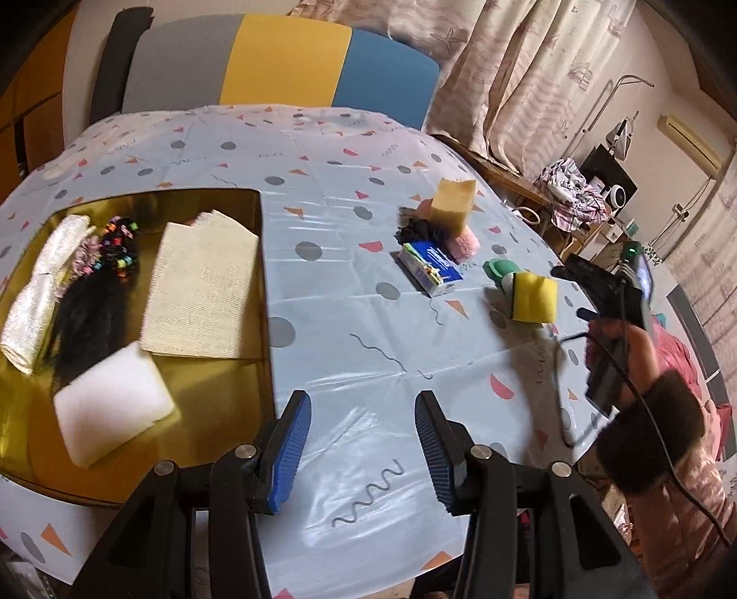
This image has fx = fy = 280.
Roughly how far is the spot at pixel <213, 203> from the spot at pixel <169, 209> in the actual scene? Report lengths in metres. 0.052
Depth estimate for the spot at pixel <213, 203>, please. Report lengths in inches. 9.9
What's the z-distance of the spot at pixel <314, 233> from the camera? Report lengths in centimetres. 32.9
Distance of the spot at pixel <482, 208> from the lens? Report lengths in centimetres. 57.0
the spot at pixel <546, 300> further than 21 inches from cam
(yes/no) No
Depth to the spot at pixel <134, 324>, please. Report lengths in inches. 7.2
